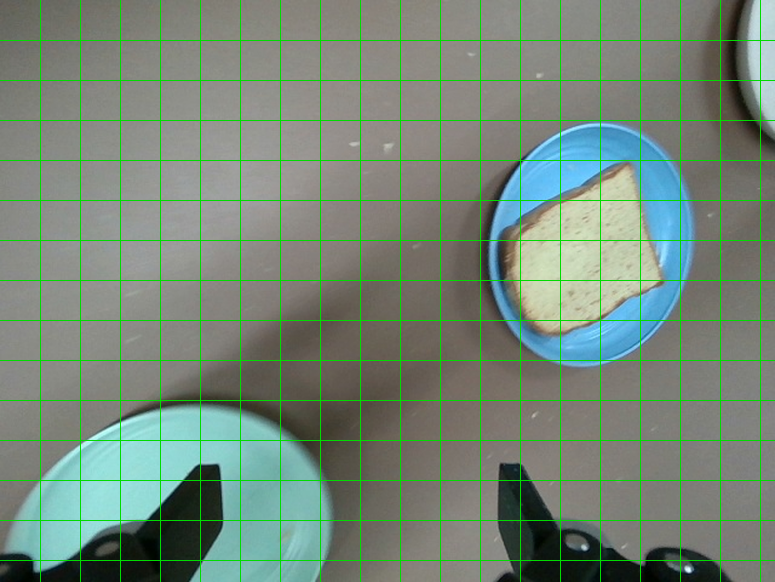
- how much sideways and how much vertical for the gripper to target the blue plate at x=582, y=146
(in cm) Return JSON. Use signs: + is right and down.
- {"right_cm": 16.8, "down_cm": -16.7}
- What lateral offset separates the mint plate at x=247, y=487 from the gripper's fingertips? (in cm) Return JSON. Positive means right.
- {"right_cm": -9.6}
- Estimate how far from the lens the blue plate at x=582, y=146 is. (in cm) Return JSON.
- {"value_cm": 38.8}
